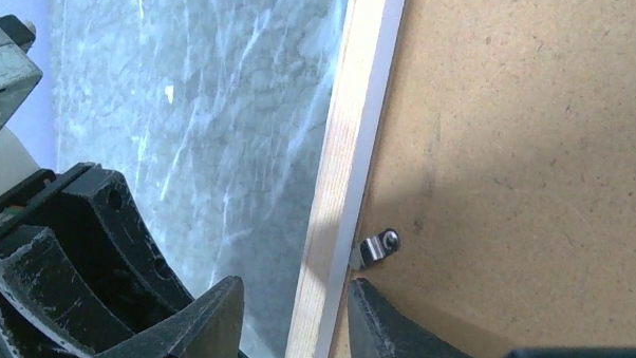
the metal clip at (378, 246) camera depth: 142 millimetres
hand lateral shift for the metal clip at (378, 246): Right 26 millimetres
